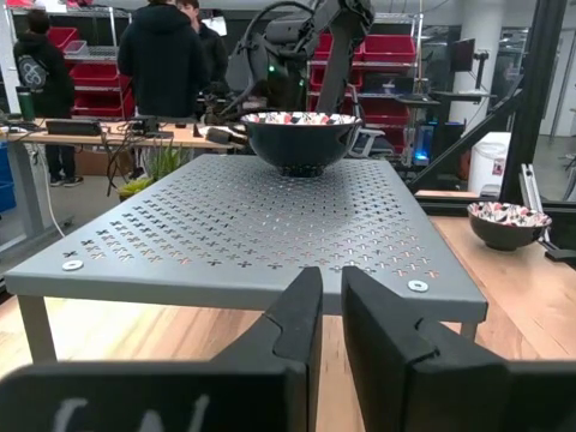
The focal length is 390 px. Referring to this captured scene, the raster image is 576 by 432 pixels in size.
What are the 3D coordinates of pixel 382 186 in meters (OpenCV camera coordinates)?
(0.086, -0.027, 0.353)

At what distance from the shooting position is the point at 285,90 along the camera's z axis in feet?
1.812

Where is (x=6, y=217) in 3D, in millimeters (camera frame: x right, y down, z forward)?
(-2363, 15, 3297)

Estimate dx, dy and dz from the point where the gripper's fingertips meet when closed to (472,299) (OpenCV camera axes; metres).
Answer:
(0.070, 0.018, 0.063)

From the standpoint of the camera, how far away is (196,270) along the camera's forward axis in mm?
195

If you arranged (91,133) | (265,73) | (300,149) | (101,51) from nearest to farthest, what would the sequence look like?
(300,149), (265,73), (91,133), (101,51)

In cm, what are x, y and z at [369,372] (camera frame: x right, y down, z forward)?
(1.7, 3.3, 8.0)

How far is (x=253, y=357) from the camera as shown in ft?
0.196

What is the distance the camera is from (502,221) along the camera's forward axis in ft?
1.926

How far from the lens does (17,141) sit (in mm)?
2163

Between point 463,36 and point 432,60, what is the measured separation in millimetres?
387

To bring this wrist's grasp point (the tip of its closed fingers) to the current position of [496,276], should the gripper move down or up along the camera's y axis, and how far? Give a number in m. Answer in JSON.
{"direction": "down", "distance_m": 0.062}

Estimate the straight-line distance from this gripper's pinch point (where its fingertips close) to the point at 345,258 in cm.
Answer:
10.4

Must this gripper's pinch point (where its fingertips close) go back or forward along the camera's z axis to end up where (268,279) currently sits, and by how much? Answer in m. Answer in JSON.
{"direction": "forward", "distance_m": 0.079}

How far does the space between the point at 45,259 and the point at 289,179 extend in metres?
0.221

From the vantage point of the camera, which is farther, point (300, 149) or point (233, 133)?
point (233, 133)

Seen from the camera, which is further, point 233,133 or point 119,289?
point 233,133

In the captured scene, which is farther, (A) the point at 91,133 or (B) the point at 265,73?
(A) the point at 91,133

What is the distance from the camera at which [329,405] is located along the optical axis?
0.313 meters

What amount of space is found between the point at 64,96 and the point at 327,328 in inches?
108.15

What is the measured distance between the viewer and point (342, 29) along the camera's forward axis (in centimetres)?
72.6

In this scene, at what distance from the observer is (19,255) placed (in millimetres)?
2647

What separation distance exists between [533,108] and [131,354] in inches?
28.52

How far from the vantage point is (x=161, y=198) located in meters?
0.305

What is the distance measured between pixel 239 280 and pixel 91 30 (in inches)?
231.77

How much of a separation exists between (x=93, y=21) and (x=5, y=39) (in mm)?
1674

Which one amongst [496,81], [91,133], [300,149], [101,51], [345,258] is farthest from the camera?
[101,51]
